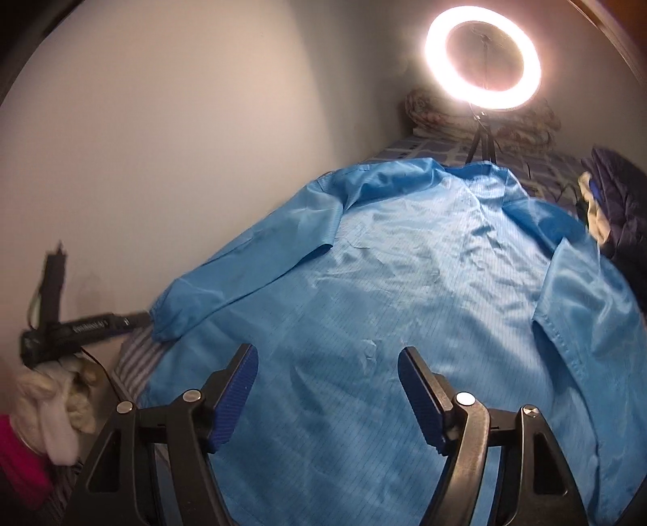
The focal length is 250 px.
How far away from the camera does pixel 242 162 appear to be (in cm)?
46.2

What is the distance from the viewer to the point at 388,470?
158 millimetres

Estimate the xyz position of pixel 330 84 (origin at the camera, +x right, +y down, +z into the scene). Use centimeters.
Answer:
(1.5, -56.2, 57.4)

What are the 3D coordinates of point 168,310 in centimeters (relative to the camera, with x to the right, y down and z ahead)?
(-23.7, 5.1, 32.4)

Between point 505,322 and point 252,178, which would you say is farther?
point 252,178

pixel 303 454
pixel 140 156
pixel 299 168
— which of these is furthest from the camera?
pixel 299 168

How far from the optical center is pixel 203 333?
0.975 ft

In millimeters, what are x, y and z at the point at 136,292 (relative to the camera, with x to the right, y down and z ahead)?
(-329, 28, 347)

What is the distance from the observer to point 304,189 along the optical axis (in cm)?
51.5

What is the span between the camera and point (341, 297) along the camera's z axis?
1.012ft

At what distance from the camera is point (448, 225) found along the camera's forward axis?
367 mm

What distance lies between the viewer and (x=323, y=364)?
0.814ft

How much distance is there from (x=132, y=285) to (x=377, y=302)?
1.307 ft

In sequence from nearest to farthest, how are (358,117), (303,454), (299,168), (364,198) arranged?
(303,454) → (364,198) → (299,168) → (358,117)

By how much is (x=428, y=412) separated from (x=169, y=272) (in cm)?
45.9

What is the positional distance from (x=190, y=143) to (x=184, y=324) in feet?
1.032

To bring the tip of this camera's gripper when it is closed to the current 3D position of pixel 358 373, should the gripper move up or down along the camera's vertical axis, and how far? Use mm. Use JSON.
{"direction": "down", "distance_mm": 60}

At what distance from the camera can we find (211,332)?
298mm

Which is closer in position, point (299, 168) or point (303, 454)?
point (303, 454)

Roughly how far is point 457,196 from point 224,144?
0.461 metres

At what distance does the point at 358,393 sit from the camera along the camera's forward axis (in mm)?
221

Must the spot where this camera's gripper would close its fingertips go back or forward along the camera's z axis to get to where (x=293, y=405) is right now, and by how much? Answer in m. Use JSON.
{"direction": "forward", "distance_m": 0.090}

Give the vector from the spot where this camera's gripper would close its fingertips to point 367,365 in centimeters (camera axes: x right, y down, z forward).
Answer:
(4.2, 5.4, 11.0)

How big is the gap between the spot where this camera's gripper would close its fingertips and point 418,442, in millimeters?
140

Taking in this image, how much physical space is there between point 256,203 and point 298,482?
0.514 meters

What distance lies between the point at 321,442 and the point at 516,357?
0.703 feet
